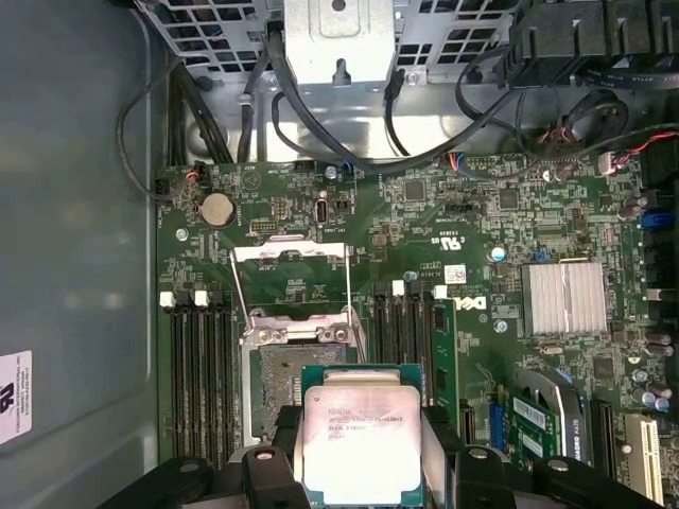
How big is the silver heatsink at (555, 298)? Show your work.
Physical size ≈ 4.6 cm
Opposite edges: (523, 300), (604, 296)
Size in the image = √((604 − 523)² + (300 − 296)²) = 81 px
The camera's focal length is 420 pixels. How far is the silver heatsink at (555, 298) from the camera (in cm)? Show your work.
Depth = focal length × physical size / size in the image = 420 × 4.6 / 81 = 23.9 cm
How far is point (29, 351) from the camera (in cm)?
15.6
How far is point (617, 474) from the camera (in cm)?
24.9
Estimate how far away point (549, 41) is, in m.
0.19
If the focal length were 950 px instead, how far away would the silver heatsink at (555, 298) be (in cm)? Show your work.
Depth = focal length × physical size / size in the image = 950 × 4.6 / 81 = 54.0 cm
